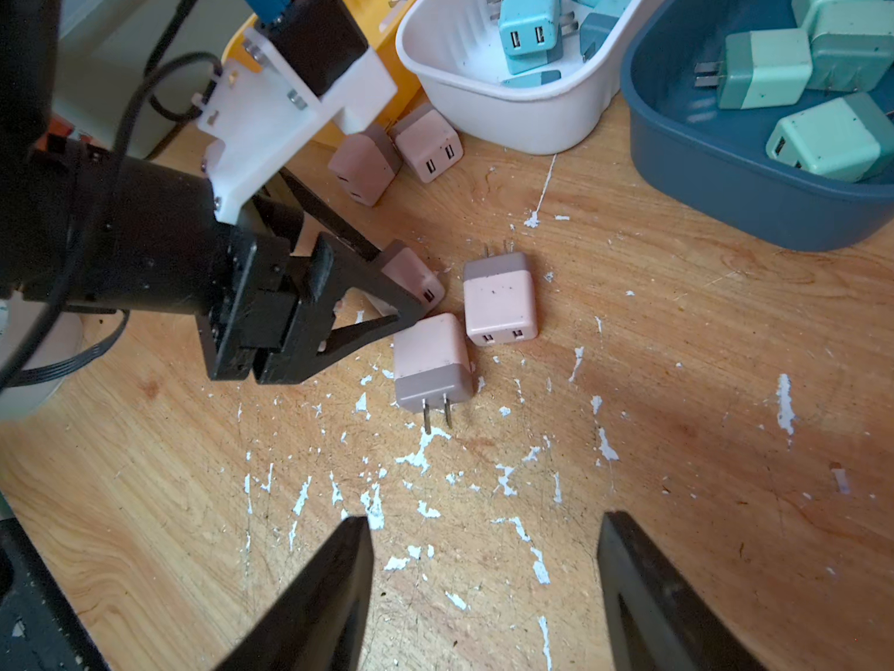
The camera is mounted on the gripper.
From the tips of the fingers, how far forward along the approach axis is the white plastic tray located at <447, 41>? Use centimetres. Approximately 32.7 cm
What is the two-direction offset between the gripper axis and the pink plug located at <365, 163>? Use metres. 0.091 m left / 0.047 m up
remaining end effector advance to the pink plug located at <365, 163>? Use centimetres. Approximately 24.6 cm
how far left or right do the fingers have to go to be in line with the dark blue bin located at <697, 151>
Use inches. 4.2 in right
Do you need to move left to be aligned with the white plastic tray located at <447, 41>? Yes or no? Yes
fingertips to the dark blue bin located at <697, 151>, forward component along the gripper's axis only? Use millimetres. Approximately 150 mm
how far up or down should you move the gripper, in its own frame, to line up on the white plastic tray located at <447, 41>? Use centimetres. 12.7 cm up
